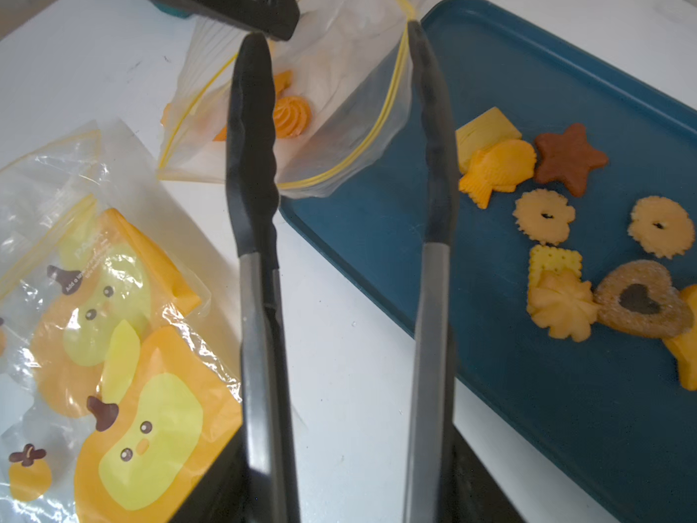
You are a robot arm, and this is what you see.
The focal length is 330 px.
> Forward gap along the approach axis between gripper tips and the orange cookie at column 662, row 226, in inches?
6.5
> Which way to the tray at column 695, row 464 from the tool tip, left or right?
right
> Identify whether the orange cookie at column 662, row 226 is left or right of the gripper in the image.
right
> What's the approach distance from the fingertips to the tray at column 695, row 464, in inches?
2.7
